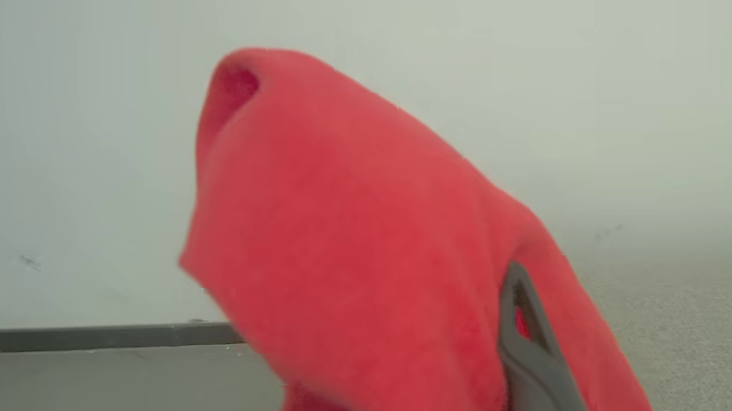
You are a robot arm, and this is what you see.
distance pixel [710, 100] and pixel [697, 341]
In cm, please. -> ~37.5cm
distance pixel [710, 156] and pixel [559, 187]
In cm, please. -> ~20.4cm
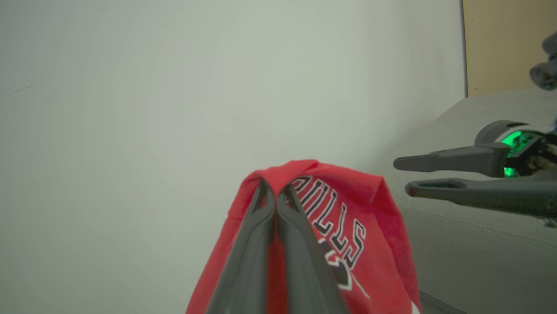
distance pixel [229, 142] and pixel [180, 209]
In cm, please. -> ~25.3cm
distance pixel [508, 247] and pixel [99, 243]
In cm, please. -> ~90.4cm
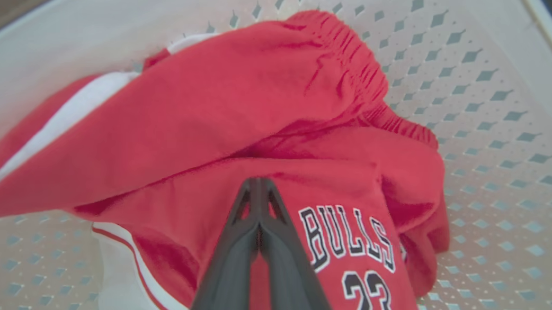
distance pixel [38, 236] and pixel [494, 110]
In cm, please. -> ~27.1cm
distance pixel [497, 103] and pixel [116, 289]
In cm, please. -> ~26.3cm
